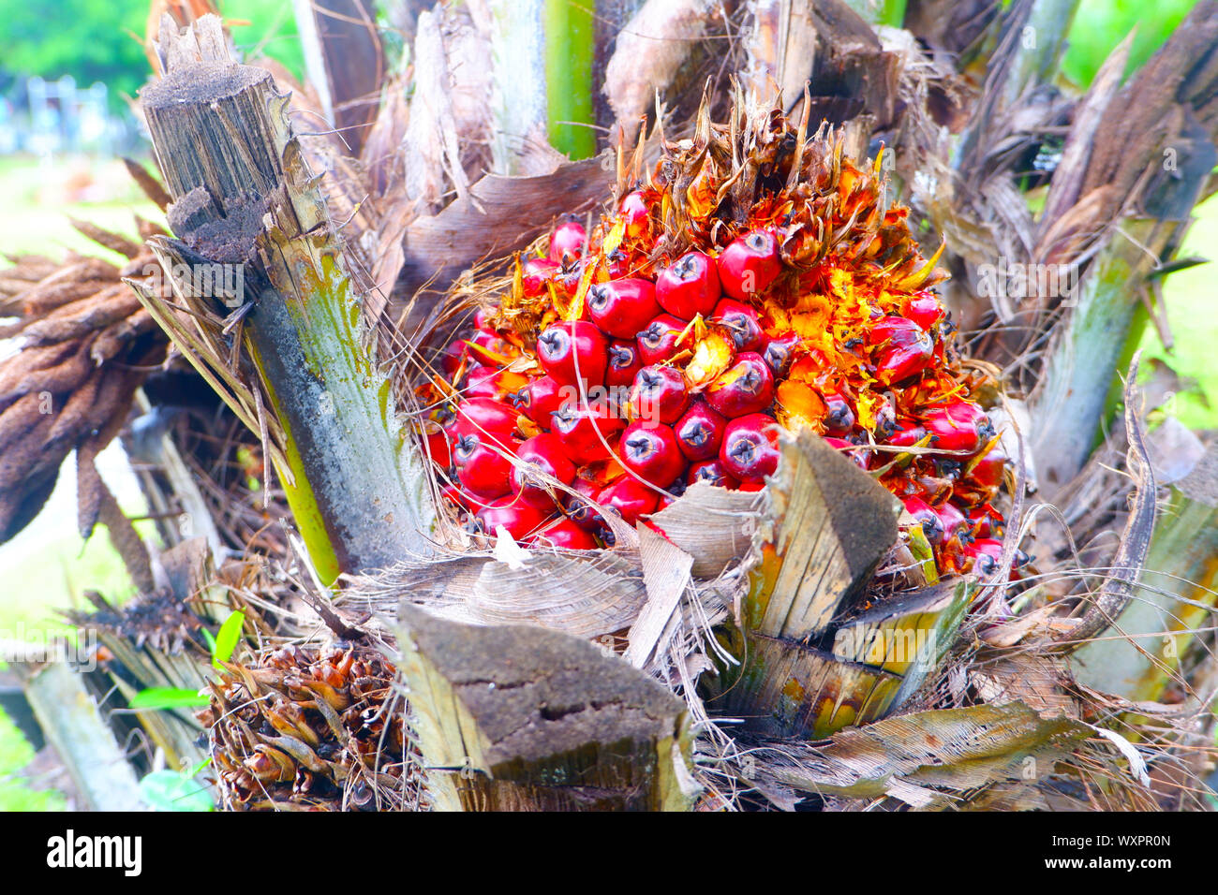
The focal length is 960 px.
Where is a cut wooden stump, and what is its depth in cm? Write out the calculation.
Location: (281, 308)
Edge pixels: (174, 45), (378, 566)
Span in pixels = √((378 - 174)² + (566 - 45)²) = 560 px
Physical span ≈ 31.1 cm
Distance from the camera = focal length · physical span / span in pixels = 960 · 31.1 / 560 = 53.3 cm
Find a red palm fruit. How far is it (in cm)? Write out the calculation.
Location: (512, 517)
Edge pixels: (474, 514), (547, 518)
Span in pixels = √((547 - 474)² + (518 - 514)²) = 73 px
Physical span ≈ 4.2 cm
Distance from the camera = focal length · physical span / span in pixels = 960 · 4.2 / 73 = 55.2 cm
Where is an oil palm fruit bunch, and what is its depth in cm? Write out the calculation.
Location: (715, 348)
Edge pixels: (427, 388), (949, 324)
Span in pixels = √((949 - 427)² + (388 - 324)²) = 526 px
Physical span ≈ 29.1 cm
Distance from the camera = focal length · physical span / span in pixels = 960 · 29.1 / 526 = 53.1 cm
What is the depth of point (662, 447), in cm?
50.6
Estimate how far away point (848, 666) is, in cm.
47.2
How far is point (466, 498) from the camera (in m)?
0.58
